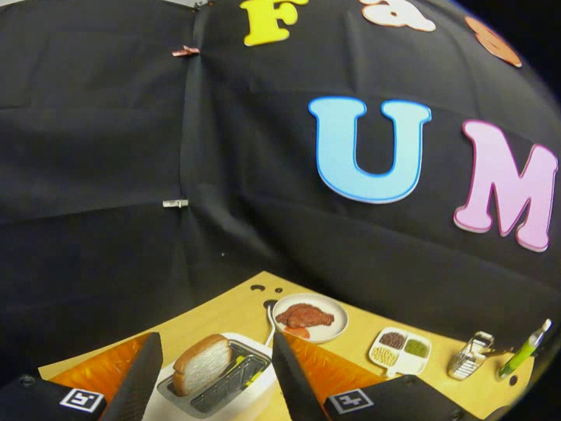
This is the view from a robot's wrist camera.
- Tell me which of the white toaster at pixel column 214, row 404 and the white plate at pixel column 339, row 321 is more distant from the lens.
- the white plate
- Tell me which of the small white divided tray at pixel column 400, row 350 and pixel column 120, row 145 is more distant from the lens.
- pixel column 120, row 145
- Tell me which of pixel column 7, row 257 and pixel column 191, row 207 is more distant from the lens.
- pixel column 191, row 207
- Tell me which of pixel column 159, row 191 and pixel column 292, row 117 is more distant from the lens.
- pixel column 159, row 191
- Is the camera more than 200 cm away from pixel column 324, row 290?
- no
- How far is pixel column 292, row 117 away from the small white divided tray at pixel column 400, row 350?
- ~76.3 cm
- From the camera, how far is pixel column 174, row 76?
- ~81.1 cm
